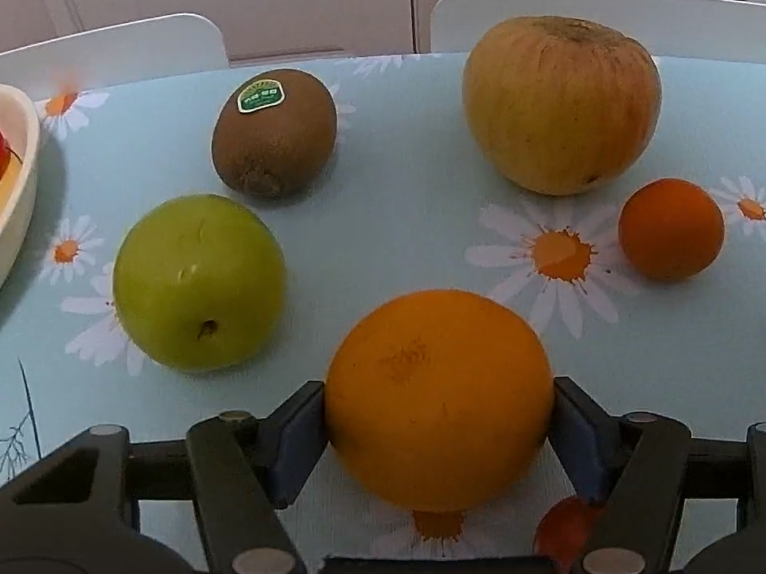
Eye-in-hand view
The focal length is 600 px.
**Sweeping across the image from its left edge, which of the kiwi located at (277,129) or the orange fruit located at (440,387) would the gripper draw level with first?**
the kiwi

**If they were matching objects, which would take up fewer pixels in this wrist-camera shot, the orange fruit located at (440,387) or the kiwi located at (277,129)?**
the kiwi

**Camera's view: is rightward or leftward the way to push the orange fruit located at (440,387) so it ends up touching the kiwi located at (277,129)?**
leftward

**Which of the orange fruit located at (440,387) or the kiwi located at (277,129) would a ball rolled straight from the camera at constant speed take longer to hit, if aimed at each in turn?**
the kiwi

